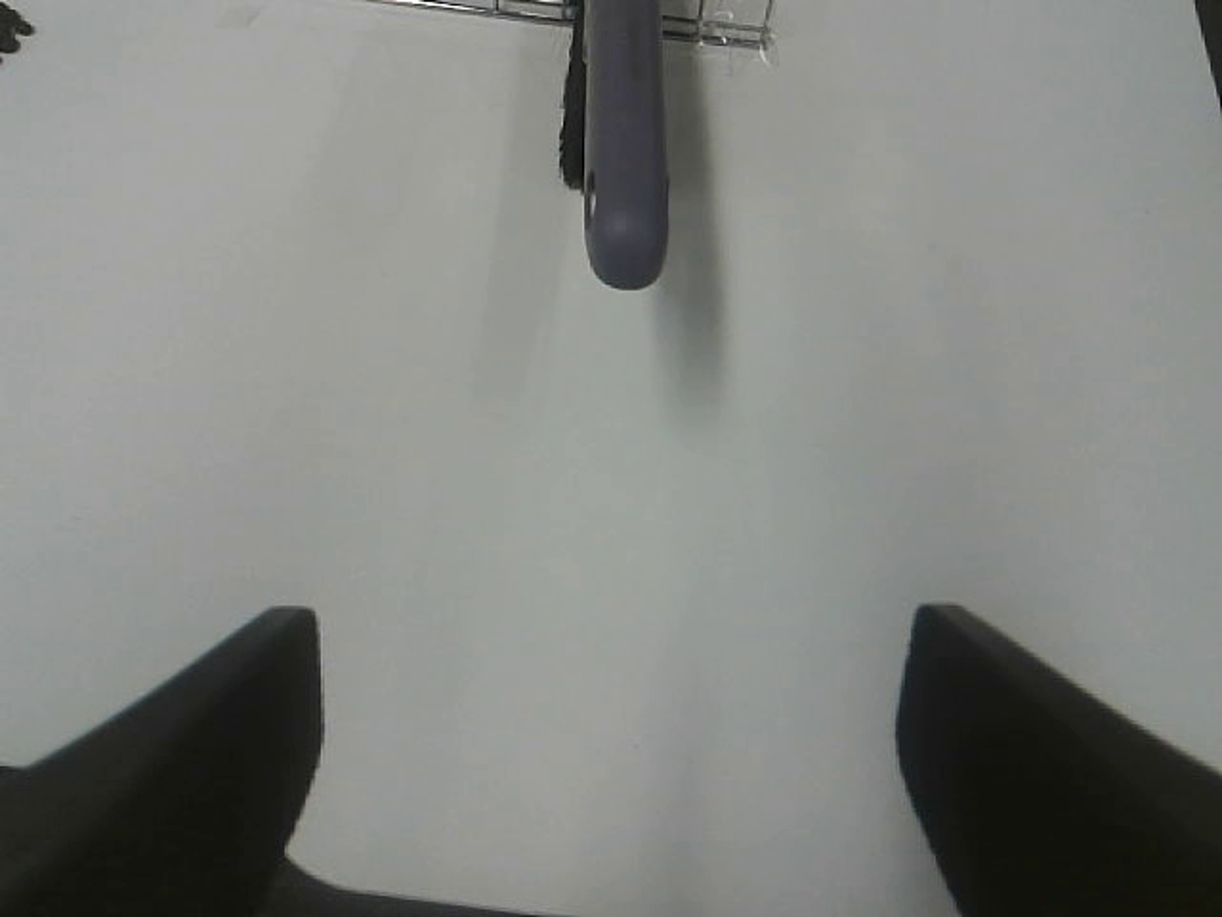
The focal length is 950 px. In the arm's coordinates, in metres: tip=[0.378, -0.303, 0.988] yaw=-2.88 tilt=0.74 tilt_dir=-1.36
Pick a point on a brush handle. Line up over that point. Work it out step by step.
Brush handle: at (625, 113)
Where the gripper would land: (558, 758)
Error right in the image ≈ 0.015 m
Error up in the image ≈ 0.202 m
Image right, in the arm's axes = (cos(yaw), sin(yaw)) = (cos(-2.88), sin(-2.88)) = (-0.966, -0.259)
Image up, in the arm's axes = (-sin(yaw), cos(yaw)) = (0.259, -0.966)
Move = error right × image right + error up × image up = 0.015 × (-0.966, -0.259) + 0.202 × (0.259, -0.966) = (0.038, -0.199) m
New position = tip + move = (0.378, -0.303) + (0.038, -0.199) = (0.416, -0.502) m
Length of the move = √(0.038² + (-0.199)²) = 0.203 m
Lined up before moving (within 0.02 m)? 0.203 ≥ 0.02, so no
